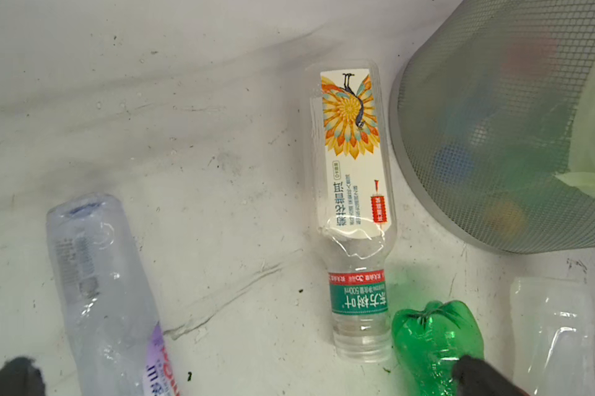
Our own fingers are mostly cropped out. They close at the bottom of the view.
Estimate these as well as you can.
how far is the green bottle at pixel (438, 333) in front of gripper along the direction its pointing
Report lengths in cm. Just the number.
14.0
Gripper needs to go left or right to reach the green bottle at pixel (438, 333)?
right
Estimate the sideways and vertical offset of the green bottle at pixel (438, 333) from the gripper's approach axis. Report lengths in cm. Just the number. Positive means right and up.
[12.7, -15.1]
